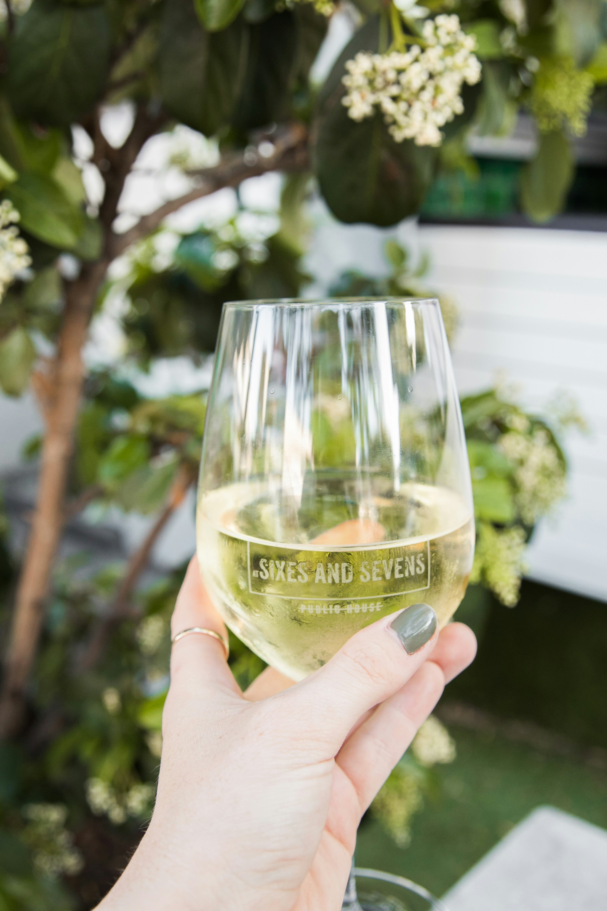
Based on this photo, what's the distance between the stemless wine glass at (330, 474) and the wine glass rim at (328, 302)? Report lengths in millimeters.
57
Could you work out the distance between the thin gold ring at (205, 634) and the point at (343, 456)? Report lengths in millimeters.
104
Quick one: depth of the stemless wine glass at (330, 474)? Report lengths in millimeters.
397
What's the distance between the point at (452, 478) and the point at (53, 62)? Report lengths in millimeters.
251
